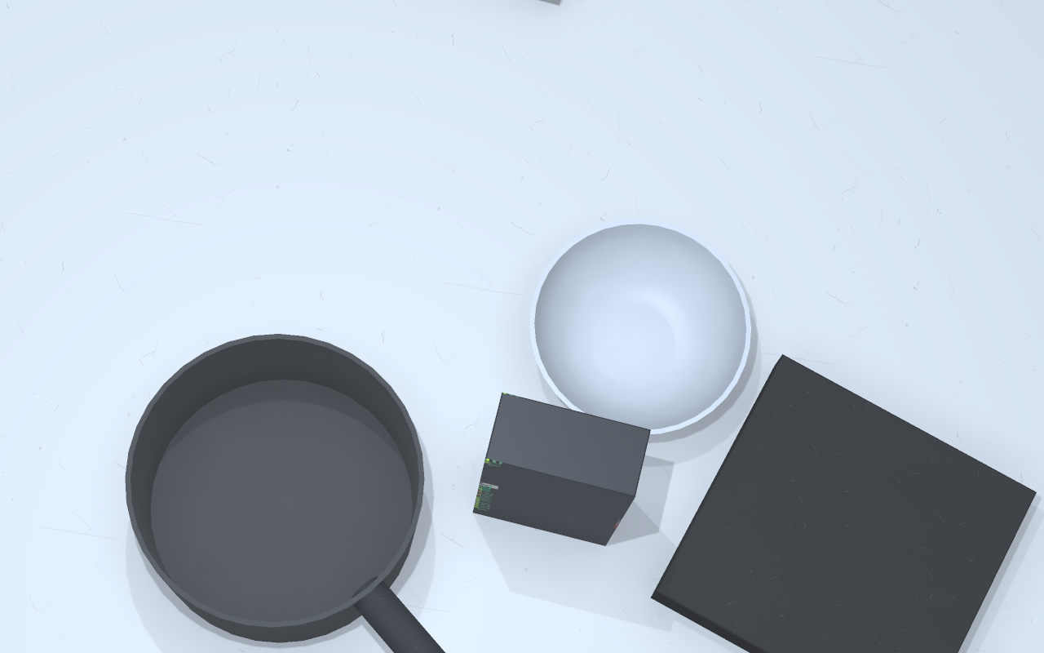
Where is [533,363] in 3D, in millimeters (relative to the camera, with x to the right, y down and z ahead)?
(7, 23, 1407)

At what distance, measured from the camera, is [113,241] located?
141.1cm

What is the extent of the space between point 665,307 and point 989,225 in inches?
8.67

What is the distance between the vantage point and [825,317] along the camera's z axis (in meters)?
1.427

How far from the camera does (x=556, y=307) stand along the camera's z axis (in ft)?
4.587

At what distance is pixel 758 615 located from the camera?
1.345 meters

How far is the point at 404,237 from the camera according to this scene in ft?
4.669

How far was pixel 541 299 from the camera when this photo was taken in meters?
1.379

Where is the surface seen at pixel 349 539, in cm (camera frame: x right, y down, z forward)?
(-10.5, 13.0, 136.8)

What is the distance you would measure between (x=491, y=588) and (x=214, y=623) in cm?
16.9

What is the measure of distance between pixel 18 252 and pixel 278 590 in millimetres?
269

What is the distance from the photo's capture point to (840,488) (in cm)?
136.8

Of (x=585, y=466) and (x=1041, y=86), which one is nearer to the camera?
(x=585, y=466)

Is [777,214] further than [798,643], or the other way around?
[777,214]

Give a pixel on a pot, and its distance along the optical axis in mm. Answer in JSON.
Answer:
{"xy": [280, 491], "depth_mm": 1373}

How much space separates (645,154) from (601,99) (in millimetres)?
47

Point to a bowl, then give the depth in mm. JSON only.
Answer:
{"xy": [640, 325], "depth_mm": 1414}

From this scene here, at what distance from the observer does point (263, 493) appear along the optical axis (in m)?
1.372
